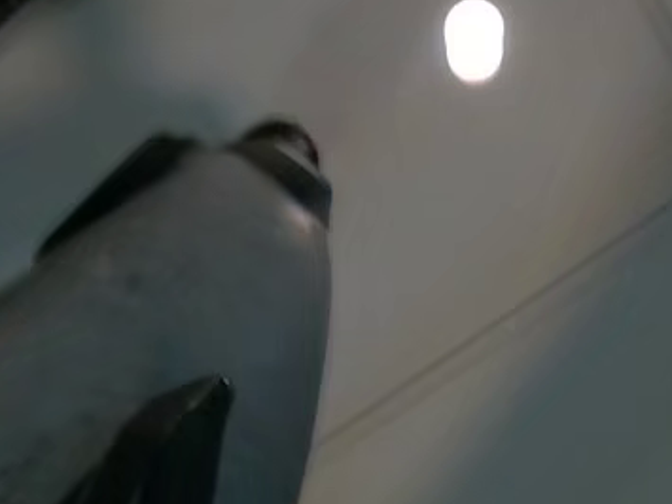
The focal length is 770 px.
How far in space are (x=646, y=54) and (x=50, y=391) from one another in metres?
0.608

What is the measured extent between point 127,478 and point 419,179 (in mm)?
579

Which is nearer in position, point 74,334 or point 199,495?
point 199,495

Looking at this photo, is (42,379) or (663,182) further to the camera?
(663,182)

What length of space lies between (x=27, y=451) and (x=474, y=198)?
1.891 feet

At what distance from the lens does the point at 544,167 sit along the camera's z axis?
2.127ft

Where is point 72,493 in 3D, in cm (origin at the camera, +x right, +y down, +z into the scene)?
(-2.8, 2.6, 8.3)

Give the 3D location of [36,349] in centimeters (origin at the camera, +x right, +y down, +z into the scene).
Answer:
(-4.8, 1.6, 12.6)

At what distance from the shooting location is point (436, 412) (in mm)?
739

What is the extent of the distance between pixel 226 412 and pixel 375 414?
0.646m

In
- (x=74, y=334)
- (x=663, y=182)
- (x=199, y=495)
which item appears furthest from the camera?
(x=663, y=182)

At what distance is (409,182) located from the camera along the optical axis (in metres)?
0.649

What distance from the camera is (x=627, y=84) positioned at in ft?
2.050

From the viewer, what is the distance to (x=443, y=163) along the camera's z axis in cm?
64.5

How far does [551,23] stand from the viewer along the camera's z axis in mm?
608

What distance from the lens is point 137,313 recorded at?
0.142 metres

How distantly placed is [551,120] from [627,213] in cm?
11.1

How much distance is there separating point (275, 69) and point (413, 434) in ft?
1.226

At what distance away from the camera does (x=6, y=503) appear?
101 mm

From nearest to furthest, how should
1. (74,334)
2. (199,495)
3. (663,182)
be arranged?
(199,495) < (74,334) < (663,182)

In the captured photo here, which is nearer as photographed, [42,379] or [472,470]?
[42,379]

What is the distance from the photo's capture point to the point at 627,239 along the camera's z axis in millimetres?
668

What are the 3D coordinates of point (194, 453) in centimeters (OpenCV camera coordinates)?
(-1.8, 2.6, 9.9)
